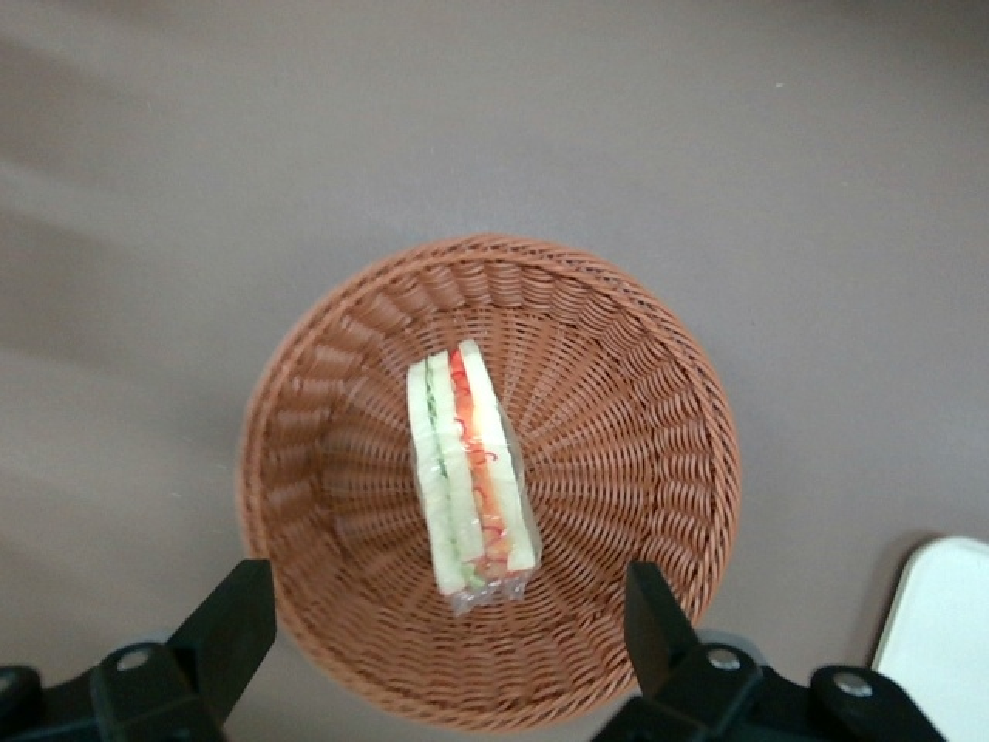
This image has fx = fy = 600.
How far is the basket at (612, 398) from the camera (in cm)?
35.1
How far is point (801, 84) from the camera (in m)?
0.398
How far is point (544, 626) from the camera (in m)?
0.394
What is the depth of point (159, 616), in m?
0.400
